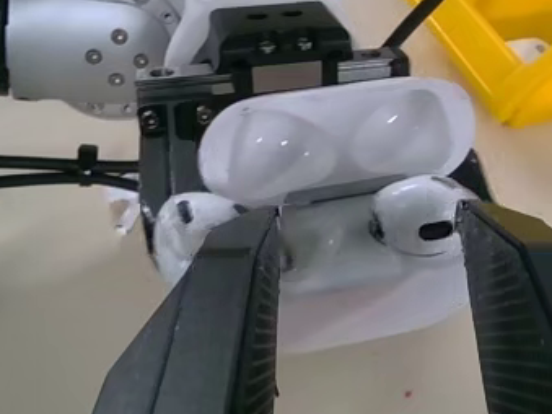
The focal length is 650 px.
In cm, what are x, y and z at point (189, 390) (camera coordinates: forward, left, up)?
(6.4, 0.8, -1.8)

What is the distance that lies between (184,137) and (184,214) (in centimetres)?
3.9

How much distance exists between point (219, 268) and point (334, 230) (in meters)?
0.059

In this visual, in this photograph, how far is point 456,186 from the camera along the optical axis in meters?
0.130

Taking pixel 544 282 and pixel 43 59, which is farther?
pixel 43 59

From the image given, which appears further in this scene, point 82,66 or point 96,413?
point 82,66

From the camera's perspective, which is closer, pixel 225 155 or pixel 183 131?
pixel 225 155

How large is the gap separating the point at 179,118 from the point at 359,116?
5.7 centimetres

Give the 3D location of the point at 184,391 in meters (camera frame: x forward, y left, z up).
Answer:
(0.064, 0.009, -0.018)

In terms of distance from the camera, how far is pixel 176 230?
135 mm

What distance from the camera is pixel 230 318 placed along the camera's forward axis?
7.0cm

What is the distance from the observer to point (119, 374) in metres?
0.068

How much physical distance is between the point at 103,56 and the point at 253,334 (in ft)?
0.587

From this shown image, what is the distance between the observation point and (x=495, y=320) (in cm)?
8.2

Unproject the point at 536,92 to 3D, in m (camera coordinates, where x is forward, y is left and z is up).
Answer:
(0.342, -0.145, 0.064)

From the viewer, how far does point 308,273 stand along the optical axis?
0.435ft

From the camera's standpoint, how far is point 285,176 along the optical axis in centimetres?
12.9

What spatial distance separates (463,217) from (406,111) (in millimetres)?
35

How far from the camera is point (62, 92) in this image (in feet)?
0.775

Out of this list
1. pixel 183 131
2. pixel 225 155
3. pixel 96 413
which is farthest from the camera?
pixel 183 131

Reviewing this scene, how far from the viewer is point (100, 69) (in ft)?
0.751

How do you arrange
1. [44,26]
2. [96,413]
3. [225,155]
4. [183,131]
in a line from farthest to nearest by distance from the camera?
[44,26], [183,131], [225,155], [96,413]

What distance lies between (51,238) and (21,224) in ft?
0.057
